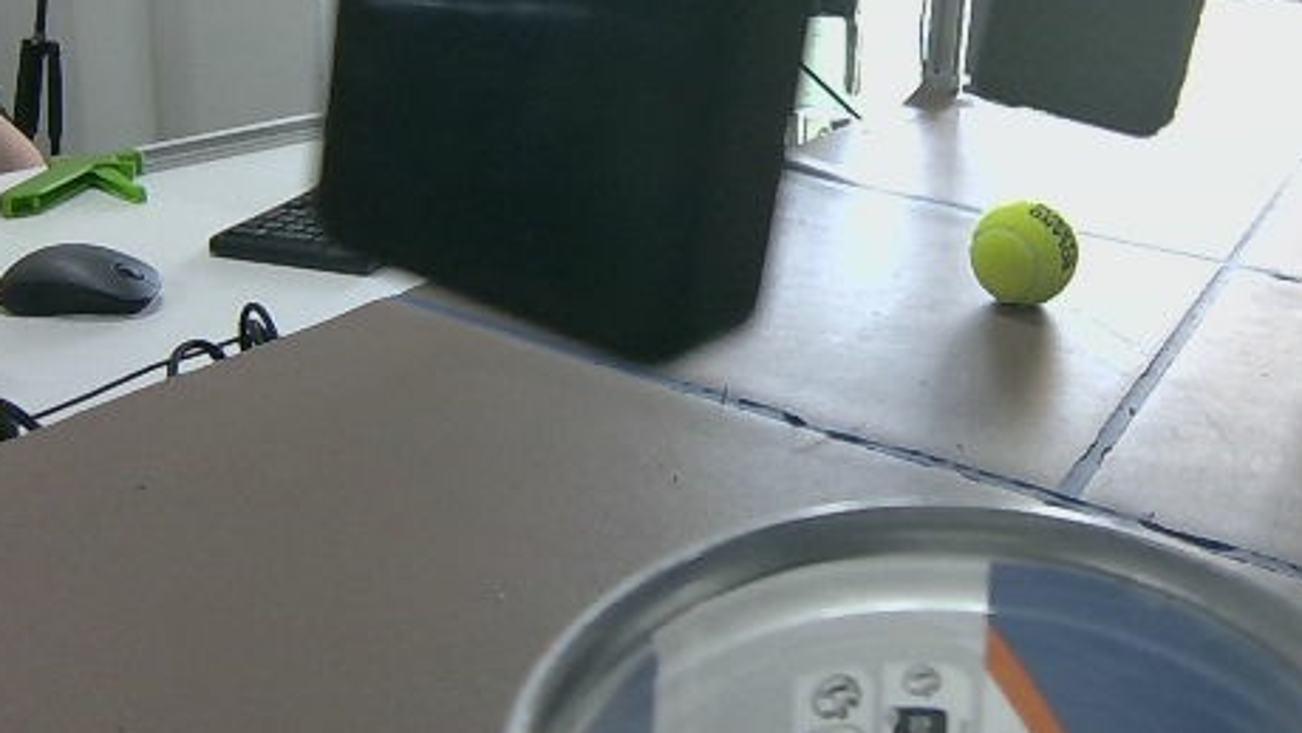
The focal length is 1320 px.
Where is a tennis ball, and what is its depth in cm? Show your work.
Position in the image: (1023, 244)
Opposite edges: (972, 253), (1076, 253)
Apparent size = 1076 - 972 = 104 px
Physical size ~ 6.3 cm
Depth = focal length * physical size / apparent size = 1320 * 6.3 / 104 = 80.0 cm
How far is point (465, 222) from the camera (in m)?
0.10
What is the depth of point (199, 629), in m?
0.45
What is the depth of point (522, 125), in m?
0.10
